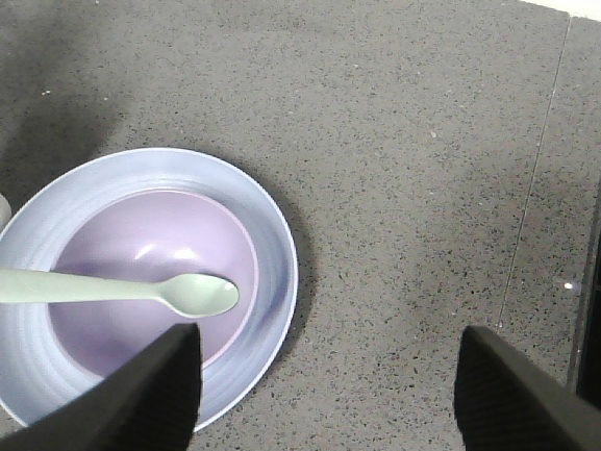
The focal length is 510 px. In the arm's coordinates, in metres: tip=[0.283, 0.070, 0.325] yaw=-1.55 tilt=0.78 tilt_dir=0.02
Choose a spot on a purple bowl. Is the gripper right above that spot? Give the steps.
Purple bowl: at (151, 236)
Spot straight below the gripper: (321, 423)
Gap right in the image ≈ -0.129 m
Gap up in the image ≈ 0.129 m
Image right, in the arm's axes = (cos(yaw), sin(yaw)) = (cos(-1.55), sin(-1.55)) = (0.021, -1.000)
Image up, in the arm's axes = (-sin(yaw), cos(yaw)) = (1.000, 0.021)
Move = gap right × image right + gap up × image up = -0.129 × (0.021, -1.000) + 0.129 × (1.000, 0.021) = (0.126, 0.132) m
Goal = tip + move = (0.283, 0.070) + (0.126, 0.132) = (0.409, 0.202) m
Length of the move = √(0.126² + 0.132²) = 0.182 m
Lined up (within 0.02 m)? 0.182 ≥ 0.02, so no
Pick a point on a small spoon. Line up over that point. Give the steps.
Small spoon: at (198, 296)
Spot straight below the gripper: (321, 423)
Gap right in the image ≈ -0.088 m
Gap up in the image ≈ 0.083 m
Image right, in the arm's axes = (cos(yaw), sin(yaw)) = (cos(-1.55), sin(-1.55)) = (0.021, -1.000)
Image up, in the arm's axes = (-sin(yaw), cos(yaw)) = (1.000, 0.021)
Move = gap right × image right + gap up × image up = -0.088 × (0.021, -1.000) + 0.083 × (1.000, 0.021) = (0.081, 0.090) m
Goal = tip + move = (0.283, 0.070) + (0.081, 0.090) = (0.364, 0.160) m
Length of the move = √(0.081² + 0.090²) = 0.121 m
Lined up to begin with (within 0.02 m)? 0.121 ≥ 0.02, so no
